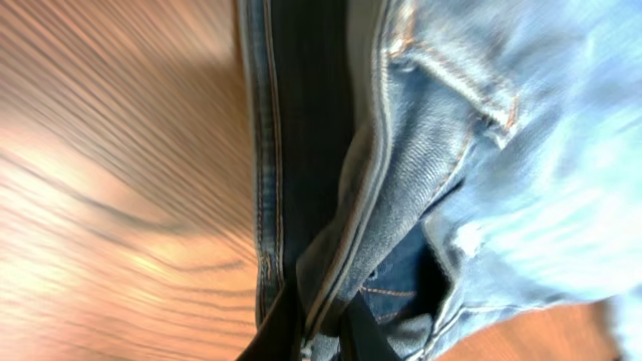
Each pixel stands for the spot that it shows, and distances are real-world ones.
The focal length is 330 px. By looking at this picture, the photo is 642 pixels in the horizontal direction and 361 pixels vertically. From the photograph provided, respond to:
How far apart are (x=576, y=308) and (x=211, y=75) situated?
1.286ft

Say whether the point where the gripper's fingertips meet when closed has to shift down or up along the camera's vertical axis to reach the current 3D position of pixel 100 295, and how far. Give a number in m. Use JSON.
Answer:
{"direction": "down", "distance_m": 0.018}

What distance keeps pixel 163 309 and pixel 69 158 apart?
85mm

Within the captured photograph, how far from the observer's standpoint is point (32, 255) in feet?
0.423

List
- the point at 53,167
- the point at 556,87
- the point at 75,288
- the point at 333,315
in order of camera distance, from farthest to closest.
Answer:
the point at 556,87
the point at 75,288
the point at 53,167
the point at 333,315

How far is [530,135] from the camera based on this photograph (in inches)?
7.40

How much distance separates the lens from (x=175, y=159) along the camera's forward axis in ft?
0.434

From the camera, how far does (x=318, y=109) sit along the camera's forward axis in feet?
0.442

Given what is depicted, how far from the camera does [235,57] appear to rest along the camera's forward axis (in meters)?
0.123

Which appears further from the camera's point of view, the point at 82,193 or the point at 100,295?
the point at 100,295

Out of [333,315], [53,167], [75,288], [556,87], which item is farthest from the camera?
[556,87]

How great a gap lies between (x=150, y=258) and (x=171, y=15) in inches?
4.03

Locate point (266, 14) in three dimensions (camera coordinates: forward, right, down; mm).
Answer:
(120, -21, -62)

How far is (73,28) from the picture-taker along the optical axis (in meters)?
0.103

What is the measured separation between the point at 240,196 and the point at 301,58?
6.6 cm

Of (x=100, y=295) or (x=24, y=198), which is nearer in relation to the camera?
(x=24, y=198)

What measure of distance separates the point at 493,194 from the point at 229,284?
16.1cm

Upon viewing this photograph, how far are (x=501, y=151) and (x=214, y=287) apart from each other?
0.173m

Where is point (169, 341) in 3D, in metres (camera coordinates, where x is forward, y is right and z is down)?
(0.172, -0.081, 0.085)

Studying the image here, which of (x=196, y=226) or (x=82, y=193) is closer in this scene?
(x=82, y=193)

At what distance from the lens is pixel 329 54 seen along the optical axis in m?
0.127

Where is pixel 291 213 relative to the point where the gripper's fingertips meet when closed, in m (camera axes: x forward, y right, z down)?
(0.054, -0.013, -0.019)

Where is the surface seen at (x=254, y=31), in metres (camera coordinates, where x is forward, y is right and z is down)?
(0.121, -0.025, -0.056)

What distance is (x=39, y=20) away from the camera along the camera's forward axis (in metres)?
0.100

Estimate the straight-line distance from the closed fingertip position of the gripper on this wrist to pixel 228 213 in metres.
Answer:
0.073

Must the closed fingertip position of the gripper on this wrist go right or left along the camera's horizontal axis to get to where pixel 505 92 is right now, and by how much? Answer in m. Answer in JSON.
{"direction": "right", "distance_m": 0.096}

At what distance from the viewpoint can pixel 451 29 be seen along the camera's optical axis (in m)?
0.143
